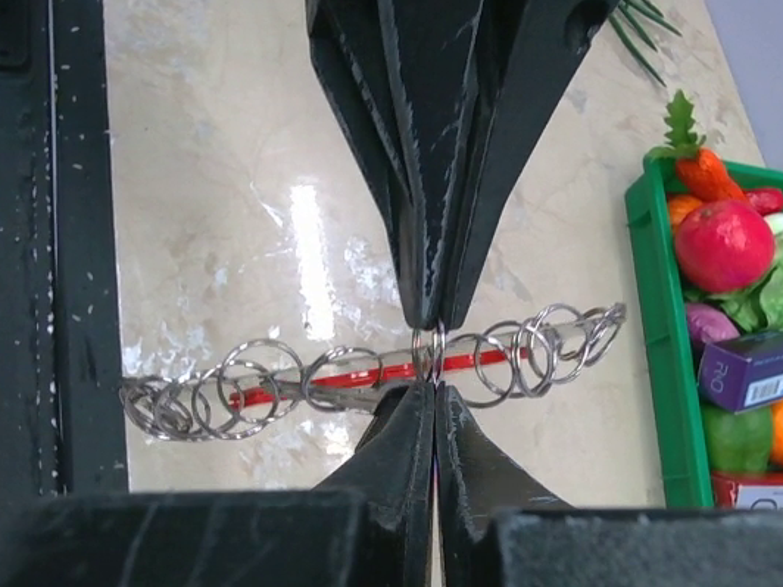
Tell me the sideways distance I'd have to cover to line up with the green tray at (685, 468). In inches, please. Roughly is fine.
From here, 8 inches to the right.

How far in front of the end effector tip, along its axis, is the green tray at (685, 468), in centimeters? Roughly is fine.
Something like 14 centimeters.

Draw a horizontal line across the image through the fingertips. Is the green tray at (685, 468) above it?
No.

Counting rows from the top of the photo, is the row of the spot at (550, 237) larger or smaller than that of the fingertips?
The row number is smaller for the spot at (550, 237).

